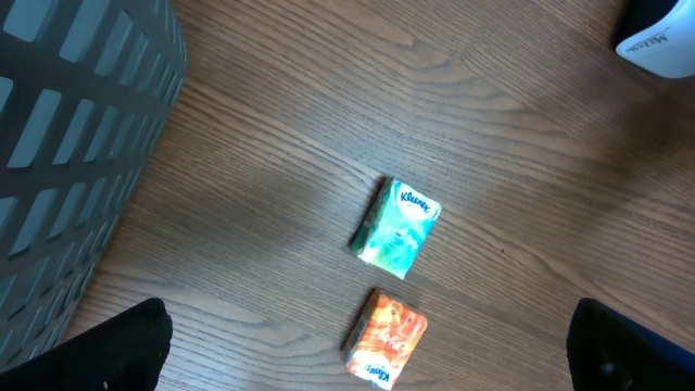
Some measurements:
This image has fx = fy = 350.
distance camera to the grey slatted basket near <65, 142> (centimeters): 13.5
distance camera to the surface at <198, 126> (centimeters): 29.1
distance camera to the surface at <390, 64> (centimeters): 31.4
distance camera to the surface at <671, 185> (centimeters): 38.4
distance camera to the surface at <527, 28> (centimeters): 33.5
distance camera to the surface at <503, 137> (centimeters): 34.1
